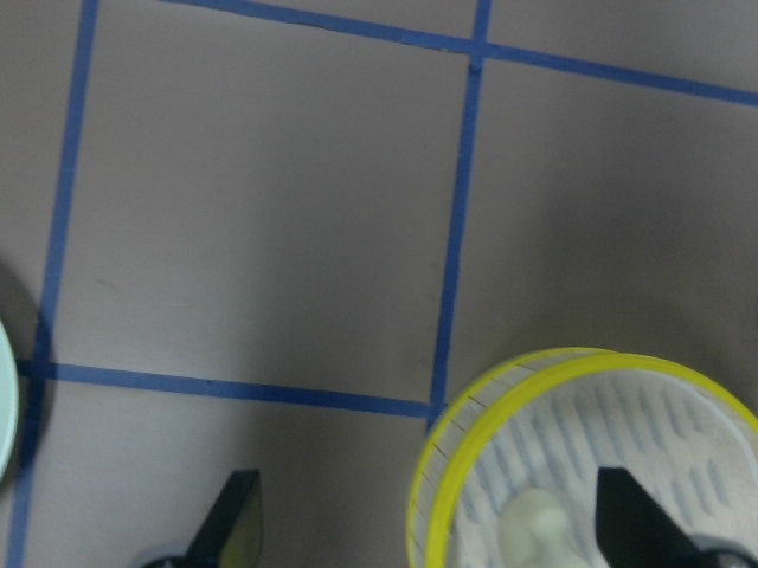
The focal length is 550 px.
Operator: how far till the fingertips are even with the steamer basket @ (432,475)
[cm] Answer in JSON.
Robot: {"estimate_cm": 14.2}
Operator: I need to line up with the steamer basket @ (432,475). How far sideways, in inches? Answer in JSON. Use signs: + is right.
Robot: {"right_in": 0.6}
